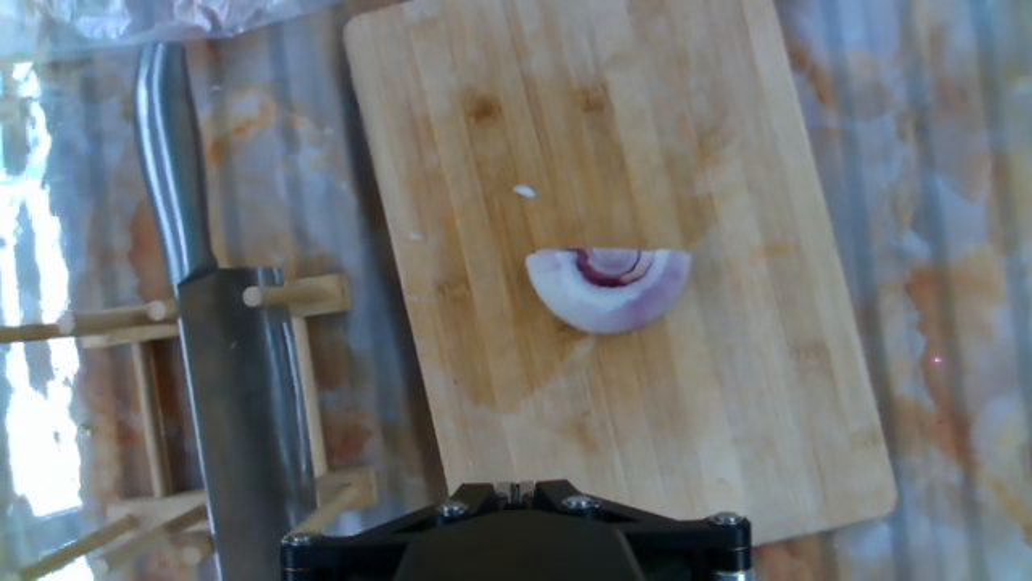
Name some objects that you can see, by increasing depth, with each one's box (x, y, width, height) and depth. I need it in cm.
- red onion piece: [526, 249, 166, 85], 37.6 cm
- kitchen knife: [135, 44, 181, 537], 38.7 cm
- wooden cutting board: [345, 0, 552, 542], 41.0 cm
- wooden rack: [0, 274, 377, 307], 42.6 cm

